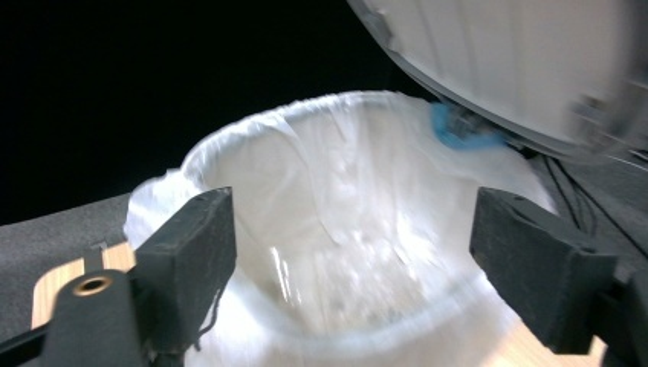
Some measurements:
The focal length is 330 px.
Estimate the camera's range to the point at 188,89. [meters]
Somewhere near 1.027 metres.
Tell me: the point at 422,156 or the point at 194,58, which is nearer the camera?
The point at 422,156 is nearer the lens.
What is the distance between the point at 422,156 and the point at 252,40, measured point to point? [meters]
approx 0.891 metres
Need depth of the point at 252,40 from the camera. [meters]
Looks like 0.994 metres.
